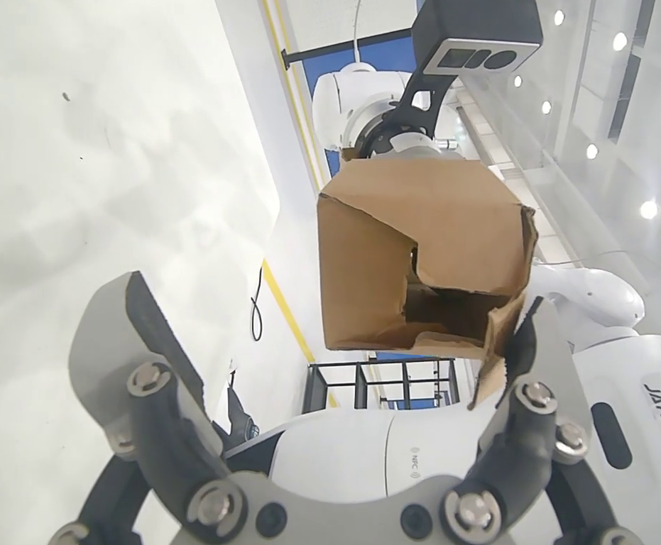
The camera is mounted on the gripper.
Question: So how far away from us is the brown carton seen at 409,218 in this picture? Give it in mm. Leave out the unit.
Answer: 124

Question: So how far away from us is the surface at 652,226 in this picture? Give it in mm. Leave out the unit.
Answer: 3737

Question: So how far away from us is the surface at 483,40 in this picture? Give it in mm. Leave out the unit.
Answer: 175

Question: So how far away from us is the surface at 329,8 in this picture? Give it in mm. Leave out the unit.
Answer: 2381

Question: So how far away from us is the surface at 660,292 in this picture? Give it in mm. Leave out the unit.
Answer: 3715

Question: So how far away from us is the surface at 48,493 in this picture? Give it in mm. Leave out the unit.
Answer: 212

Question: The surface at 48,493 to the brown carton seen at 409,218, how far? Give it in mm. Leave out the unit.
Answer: 285

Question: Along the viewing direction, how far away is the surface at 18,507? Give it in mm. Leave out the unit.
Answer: 192

